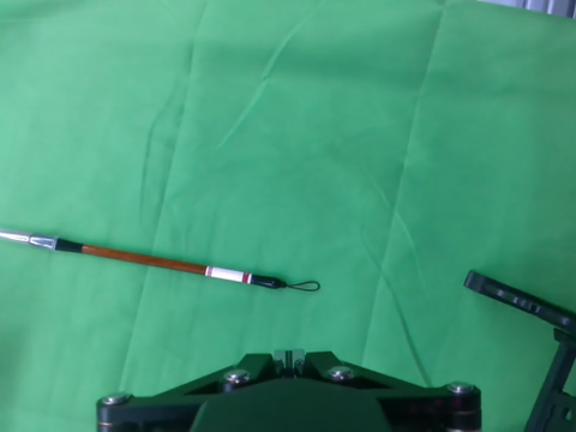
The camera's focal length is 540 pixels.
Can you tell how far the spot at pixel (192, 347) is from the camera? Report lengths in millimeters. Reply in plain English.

Seen from the camera, the spot at pixel (192, 347) lies at a depth of 431 millimeters.

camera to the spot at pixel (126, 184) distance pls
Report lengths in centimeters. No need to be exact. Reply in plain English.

The spot at pixel (126, 184) is at a depth of 43 centimeters.

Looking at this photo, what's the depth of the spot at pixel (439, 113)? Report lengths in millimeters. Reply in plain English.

Along the camera's viewing axis, the spot at pixel (439, 113) is 424 millimeters out.

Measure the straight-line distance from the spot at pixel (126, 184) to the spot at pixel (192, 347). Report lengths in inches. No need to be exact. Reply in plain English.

The direct distance between the spot at pixel (126, 184) and the spot at pixel (192, 347) works out to 5 inches.

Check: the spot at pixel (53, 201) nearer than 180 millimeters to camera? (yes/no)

No.

